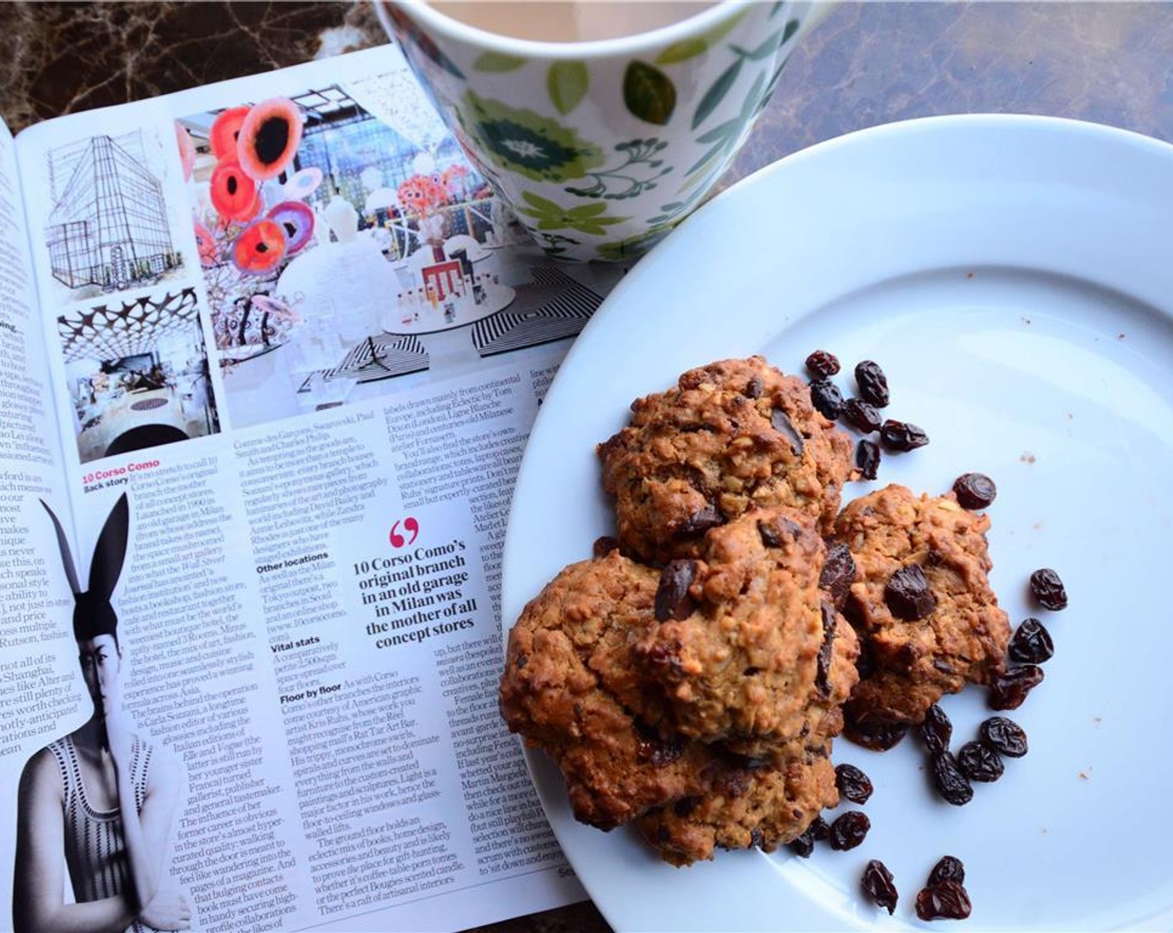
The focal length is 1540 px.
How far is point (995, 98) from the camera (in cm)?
43.7
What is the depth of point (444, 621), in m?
0.404
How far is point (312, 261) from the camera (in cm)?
42.6
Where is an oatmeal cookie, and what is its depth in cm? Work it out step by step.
Pixel: (597, 694)
Endpoints: (562, 571), (632, 815)
Size in pixels = sqrt((632 - 562)**2 + (815 - 571)**2) = 254 px
Real size ~ 5.7 cm
Distance from the camera = focal length * real size / size in pixels = 1540 * 5.7 / 254 = 34.6 cm
